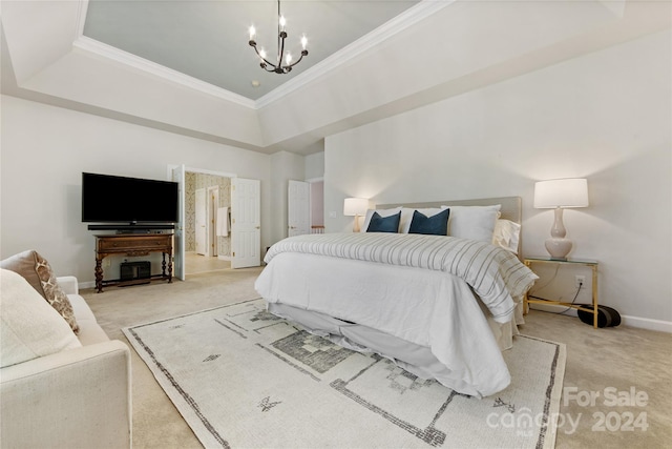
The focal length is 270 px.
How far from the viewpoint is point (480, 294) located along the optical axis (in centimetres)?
152

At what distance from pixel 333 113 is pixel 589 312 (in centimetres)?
404

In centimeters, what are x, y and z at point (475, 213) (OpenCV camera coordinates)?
(150, -11, 295)

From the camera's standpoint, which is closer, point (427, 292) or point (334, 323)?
point (427, 292)

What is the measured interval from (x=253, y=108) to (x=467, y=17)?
3890 millimetres

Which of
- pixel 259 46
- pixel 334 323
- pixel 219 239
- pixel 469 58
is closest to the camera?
pixel 334 323

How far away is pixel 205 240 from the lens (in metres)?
8.09

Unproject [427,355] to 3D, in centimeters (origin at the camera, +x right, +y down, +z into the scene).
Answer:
(55, 78, 163)

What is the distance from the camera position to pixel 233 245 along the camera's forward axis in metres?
5.78

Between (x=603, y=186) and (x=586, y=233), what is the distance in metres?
0.50

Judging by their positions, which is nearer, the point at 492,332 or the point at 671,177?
the point at 492,332

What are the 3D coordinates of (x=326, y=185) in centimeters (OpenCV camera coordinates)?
(-20, -77, 543)

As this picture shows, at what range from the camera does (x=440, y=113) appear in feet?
12.7

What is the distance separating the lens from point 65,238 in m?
4.01

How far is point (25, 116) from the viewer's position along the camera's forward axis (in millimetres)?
3715

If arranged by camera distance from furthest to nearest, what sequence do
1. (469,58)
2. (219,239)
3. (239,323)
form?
(219,239)
(469,58)
(239,323)

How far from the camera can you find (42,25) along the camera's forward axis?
2627 millimetres

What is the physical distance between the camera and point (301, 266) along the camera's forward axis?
2363 mm

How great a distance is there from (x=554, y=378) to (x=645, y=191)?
7.16 ft

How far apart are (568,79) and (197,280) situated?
571cm

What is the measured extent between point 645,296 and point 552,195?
4.01ft

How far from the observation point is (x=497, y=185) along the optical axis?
11.2 feet

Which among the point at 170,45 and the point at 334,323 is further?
the point at 170,45
